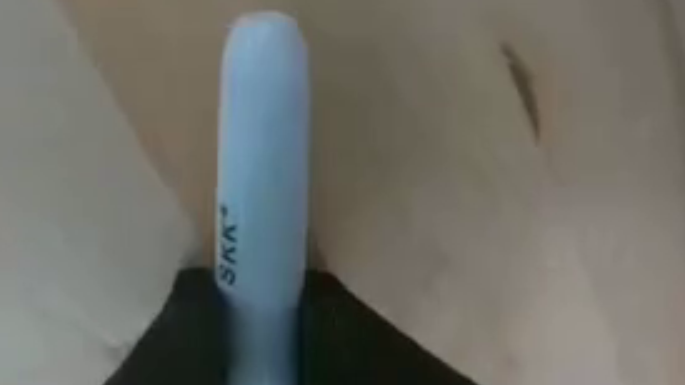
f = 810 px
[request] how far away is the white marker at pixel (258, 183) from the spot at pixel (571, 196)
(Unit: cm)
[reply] roughly 4.0 cm
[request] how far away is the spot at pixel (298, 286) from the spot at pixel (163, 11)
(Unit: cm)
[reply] roughly 3.7 cm
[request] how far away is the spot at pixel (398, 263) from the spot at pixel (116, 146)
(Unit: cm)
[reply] roughly 4.0 cm
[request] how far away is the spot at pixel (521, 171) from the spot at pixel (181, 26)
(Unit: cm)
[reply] roughly 4.6 cm
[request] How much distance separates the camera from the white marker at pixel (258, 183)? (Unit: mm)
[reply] 97 mm from the camera.
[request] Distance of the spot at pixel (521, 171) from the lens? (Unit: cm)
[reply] That's 10.6 cm.
